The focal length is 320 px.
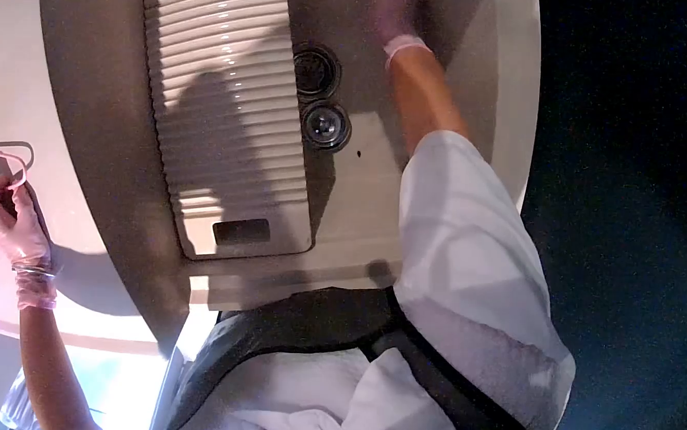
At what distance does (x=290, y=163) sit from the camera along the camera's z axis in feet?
1.310

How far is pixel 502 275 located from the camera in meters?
0.161

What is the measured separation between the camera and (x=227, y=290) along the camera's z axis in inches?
16.58

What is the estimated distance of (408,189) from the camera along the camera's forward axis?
25.0 centimetres

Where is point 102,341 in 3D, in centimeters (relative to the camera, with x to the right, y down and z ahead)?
(-31.3, 17.1, 30.3)

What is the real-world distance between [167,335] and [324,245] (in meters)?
0.264

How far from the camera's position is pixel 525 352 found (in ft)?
0.465

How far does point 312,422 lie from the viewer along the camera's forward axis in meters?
0.156

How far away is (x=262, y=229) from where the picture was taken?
42.3 cm

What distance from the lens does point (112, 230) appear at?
0.261 meters

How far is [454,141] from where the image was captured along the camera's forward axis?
0.250m

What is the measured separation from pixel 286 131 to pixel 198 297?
0.270m

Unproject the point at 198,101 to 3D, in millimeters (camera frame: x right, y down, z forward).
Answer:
(-182, -148, 357)

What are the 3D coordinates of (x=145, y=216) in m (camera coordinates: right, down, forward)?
(-0.236, 0.002, 0.326)
